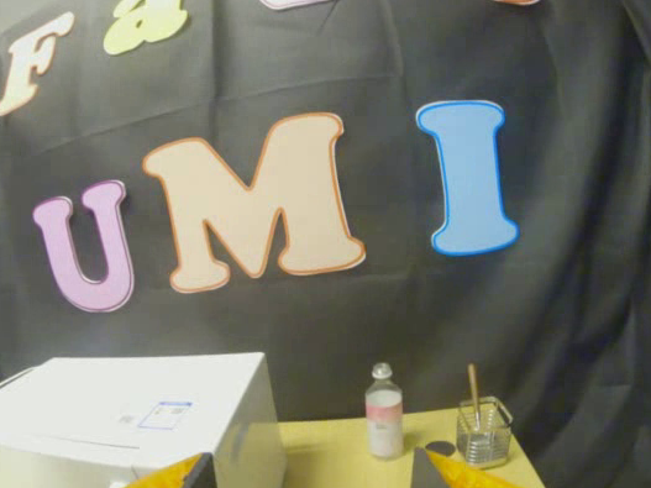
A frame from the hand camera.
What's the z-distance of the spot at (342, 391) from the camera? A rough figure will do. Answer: About 71 cm
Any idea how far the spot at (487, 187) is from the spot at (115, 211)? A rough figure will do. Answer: About 71 cm
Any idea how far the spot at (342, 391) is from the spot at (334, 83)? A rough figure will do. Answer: About 65 cm
